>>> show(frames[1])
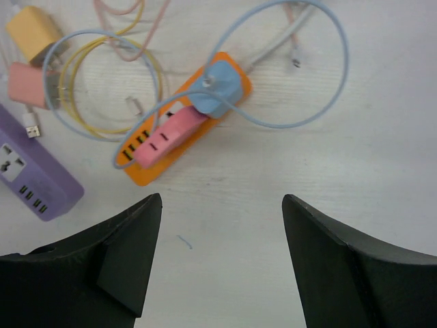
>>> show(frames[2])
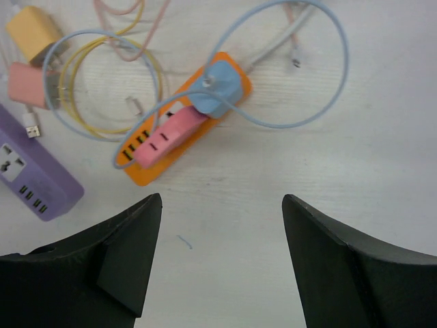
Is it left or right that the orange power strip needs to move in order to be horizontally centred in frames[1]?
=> right
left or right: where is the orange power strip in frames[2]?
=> left
